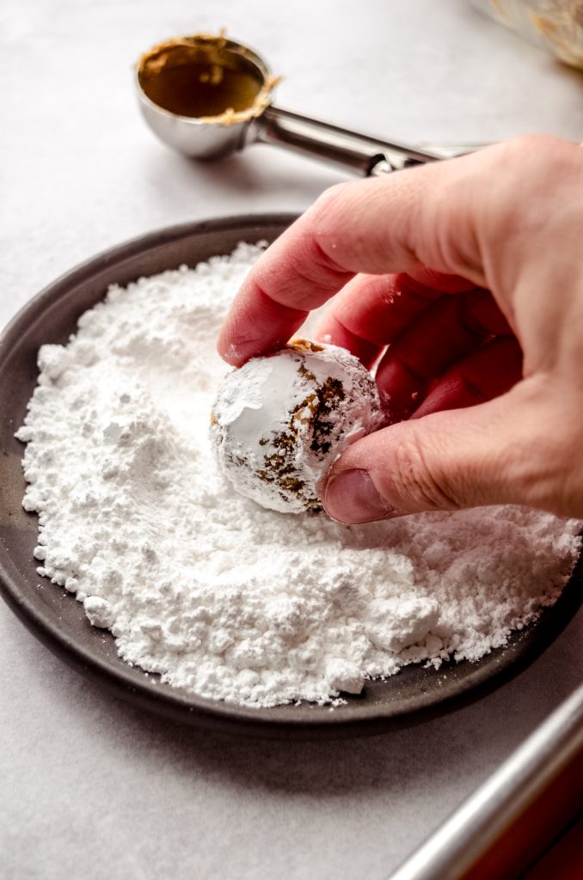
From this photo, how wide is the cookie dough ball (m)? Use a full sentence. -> Measured across, the cookie dough ball comes to 0.041 meters.
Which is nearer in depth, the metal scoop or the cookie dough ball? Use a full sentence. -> Of the metal scoop and the cookie dough ball, the camera is closer to the cookie dough ball.
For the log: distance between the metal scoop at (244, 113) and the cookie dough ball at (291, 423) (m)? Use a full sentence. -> Going straight from the metal scoop at (244, 113) to the cookie dough ball at (291, 423) covers 0.145 meters.
